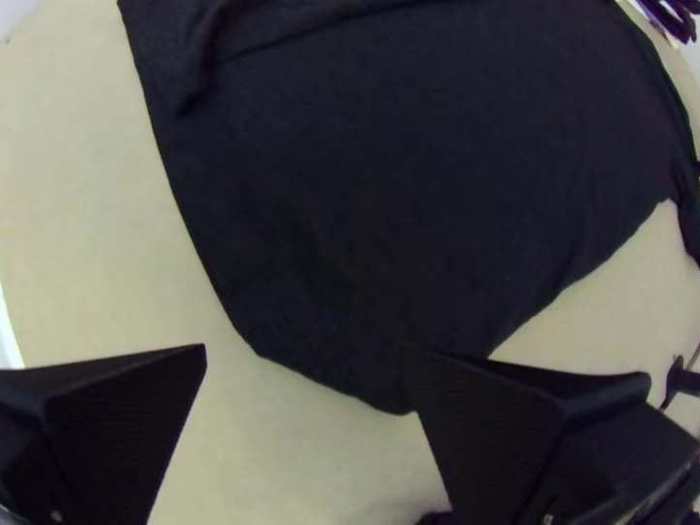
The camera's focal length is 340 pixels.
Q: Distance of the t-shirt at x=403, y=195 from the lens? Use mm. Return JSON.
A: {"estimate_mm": 210}
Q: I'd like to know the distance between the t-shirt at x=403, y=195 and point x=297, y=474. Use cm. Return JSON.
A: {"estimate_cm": 19.8}
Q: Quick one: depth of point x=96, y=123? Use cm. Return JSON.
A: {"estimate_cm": 18.7}
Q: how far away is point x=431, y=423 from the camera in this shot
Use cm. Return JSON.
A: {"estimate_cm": 9.1}
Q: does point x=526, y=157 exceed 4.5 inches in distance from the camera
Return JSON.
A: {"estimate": true}
